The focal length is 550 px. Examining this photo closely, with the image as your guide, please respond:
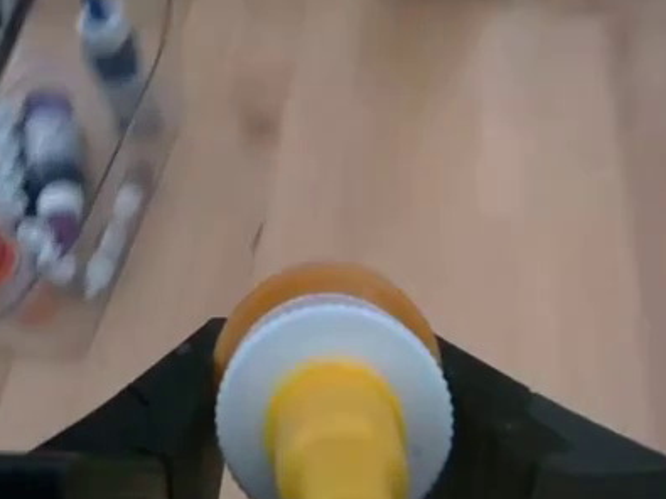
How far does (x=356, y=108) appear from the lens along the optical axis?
0.415m

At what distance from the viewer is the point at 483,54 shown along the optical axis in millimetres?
444

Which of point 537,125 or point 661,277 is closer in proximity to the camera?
point 661,277

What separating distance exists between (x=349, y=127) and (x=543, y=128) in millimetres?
137

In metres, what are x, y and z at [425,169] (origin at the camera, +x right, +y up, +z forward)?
(0.062, 0.055, 0.395)

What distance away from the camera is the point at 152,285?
343 mm

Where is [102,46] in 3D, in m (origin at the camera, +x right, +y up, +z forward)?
(-0.138, 0.122, 0.314)

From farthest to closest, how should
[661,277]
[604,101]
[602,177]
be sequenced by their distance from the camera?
[604,101] > [602,177] > [661,277]

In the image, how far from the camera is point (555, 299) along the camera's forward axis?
359 millimetres

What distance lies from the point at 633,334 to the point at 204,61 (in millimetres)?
351

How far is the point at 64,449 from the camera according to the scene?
0.191 ft

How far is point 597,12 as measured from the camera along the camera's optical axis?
18.49 inches

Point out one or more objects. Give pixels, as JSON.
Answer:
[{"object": "tray", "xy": [157, 66]}]

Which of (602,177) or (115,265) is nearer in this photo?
(115,265)

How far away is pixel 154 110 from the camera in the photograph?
0.404 metres

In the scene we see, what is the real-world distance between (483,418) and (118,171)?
358 millimetres

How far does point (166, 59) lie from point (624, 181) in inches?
13.57

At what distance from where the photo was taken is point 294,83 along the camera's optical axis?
0.422 m
